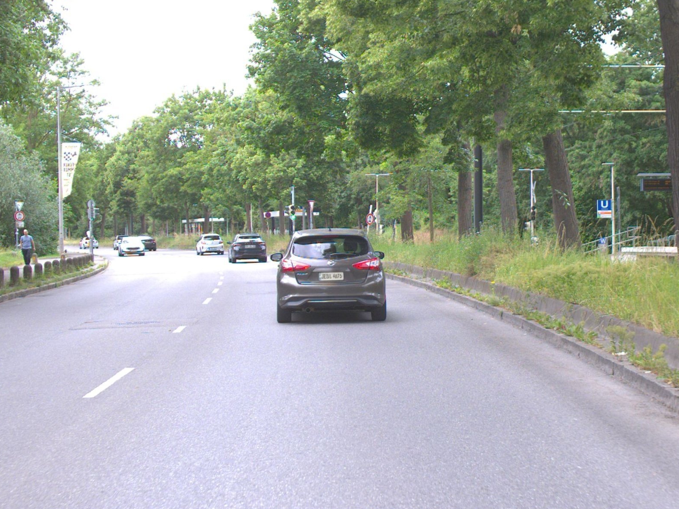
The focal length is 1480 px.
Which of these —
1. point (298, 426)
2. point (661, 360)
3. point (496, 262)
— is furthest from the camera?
point (496, 262)

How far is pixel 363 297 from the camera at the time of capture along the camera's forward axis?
2264 centimetres

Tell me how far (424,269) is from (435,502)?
34.2 meters

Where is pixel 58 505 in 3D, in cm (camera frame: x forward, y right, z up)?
(830, -158, -140)

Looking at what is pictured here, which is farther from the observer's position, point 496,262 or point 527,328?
point 496,262

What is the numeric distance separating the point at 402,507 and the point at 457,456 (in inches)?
73.1

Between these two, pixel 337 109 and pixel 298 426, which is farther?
pixel 337 109

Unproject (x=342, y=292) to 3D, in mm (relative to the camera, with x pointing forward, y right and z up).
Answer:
(22629, 55, -578)

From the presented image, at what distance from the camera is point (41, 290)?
3938cm

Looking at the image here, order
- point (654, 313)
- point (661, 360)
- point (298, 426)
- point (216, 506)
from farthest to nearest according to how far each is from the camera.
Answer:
point (654, 313) → point (661, 360) → point (298, 426) → point (216, 506)

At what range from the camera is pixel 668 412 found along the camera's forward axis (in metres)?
12.2

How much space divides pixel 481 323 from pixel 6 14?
1518 cm

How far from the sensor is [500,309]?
25.2m

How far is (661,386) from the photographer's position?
43.1 feet

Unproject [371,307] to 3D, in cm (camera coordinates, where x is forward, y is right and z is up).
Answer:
(2270, 49, -81)

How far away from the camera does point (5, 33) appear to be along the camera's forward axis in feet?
108

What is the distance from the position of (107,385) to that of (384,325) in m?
9.36

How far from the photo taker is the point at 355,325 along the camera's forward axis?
23689 millimetres

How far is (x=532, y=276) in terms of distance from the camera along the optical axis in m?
26.5

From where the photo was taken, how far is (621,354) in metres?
15.8

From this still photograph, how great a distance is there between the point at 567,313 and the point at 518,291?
5148 mm

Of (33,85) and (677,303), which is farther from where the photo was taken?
(33,85)

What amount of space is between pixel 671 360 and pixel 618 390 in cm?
71
